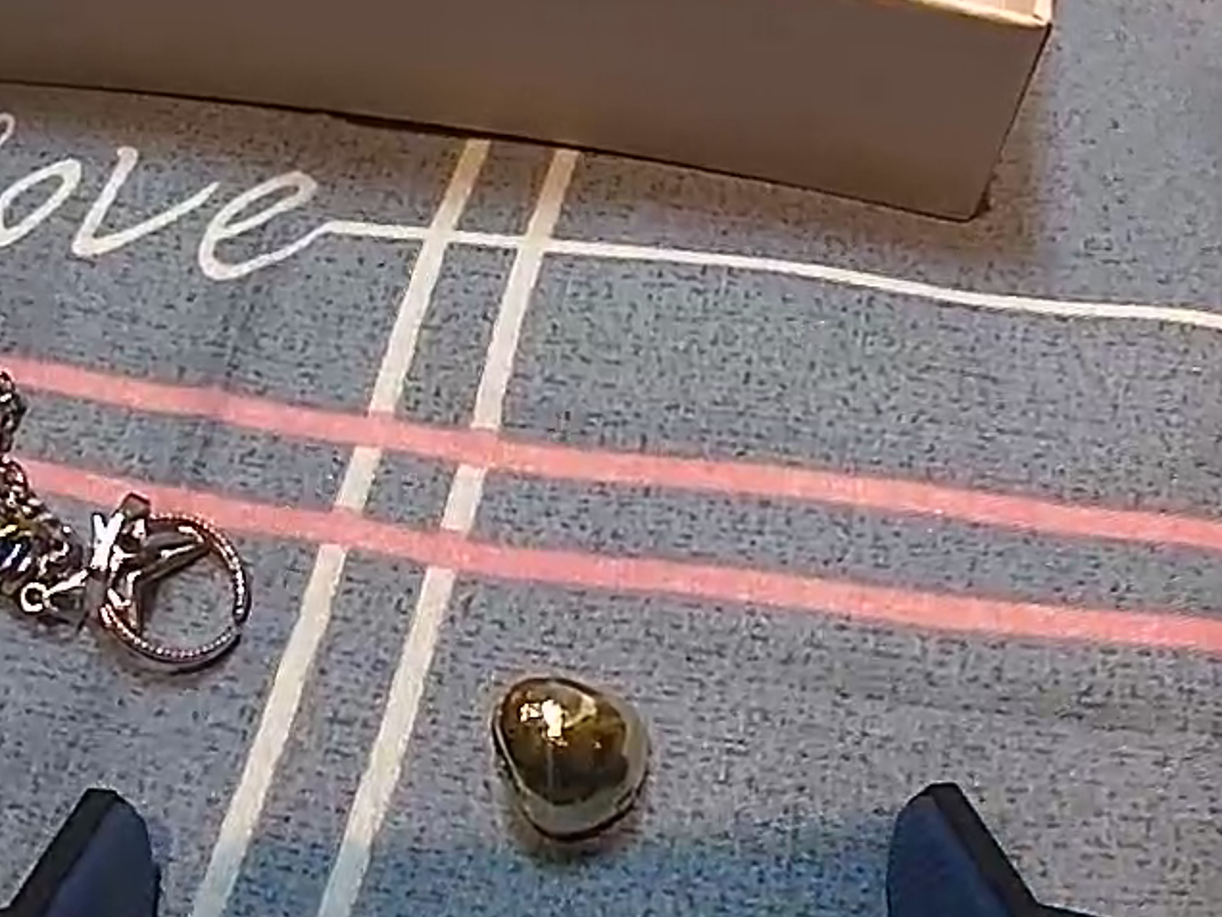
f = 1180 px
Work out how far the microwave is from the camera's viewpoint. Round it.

I don't see a microwave.

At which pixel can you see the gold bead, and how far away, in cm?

<571, 754>, 11 centimeters

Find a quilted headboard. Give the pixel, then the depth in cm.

I can't answer that: there isn't a quilted headboard in the photo.

